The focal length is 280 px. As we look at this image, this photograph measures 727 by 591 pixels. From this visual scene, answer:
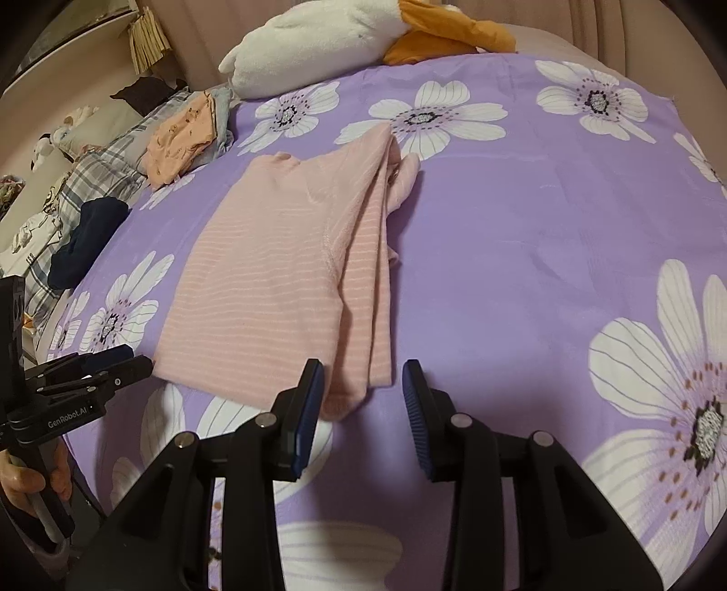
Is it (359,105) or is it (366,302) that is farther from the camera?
(359,105)

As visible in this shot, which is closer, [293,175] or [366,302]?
[366,302]

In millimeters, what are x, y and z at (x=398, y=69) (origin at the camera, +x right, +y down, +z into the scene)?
(60, -404, 371)

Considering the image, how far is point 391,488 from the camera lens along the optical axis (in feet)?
0.35

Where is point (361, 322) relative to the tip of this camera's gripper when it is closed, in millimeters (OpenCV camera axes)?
(-2, -24, 13)

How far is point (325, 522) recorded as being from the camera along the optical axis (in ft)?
0.33

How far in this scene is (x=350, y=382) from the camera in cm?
13.3

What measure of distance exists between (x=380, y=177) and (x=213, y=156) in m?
0.55

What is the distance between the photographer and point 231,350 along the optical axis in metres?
0.15

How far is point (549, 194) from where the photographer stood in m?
0.18

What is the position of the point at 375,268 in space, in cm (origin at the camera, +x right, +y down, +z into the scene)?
(0.6, -1.5, 15.1)

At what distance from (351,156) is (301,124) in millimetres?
334

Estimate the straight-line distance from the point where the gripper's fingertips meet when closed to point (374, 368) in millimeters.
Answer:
8

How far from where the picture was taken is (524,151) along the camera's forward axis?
0.753 feet

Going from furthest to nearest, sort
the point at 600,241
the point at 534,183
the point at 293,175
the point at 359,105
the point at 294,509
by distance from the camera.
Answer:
the point at 359,105, the point at 293,175, the point at 534,183, the point at 600,241, the point at 294,509

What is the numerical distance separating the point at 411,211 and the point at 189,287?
0.635 ft

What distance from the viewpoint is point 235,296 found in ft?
0.57

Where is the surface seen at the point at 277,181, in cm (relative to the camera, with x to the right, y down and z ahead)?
(-8.4, -11.2, 24.4)

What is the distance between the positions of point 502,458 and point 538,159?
274mm

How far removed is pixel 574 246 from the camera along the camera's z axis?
5.96 inches

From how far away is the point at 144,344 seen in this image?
212 millimetres

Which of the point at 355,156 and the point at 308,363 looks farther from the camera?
the point at 355,156

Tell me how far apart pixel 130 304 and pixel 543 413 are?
422 mm

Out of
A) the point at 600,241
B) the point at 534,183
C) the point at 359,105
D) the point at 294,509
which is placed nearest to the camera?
the point at 294,509

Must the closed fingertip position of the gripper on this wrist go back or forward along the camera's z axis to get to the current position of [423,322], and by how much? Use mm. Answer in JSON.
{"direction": "forward", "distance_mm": 25}

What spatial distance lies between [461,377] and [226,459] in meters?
0.11

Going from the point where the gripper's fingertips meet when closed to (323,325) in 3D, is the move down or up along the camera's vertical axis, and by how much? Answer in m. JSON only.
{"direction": "up", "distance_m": 0.022}
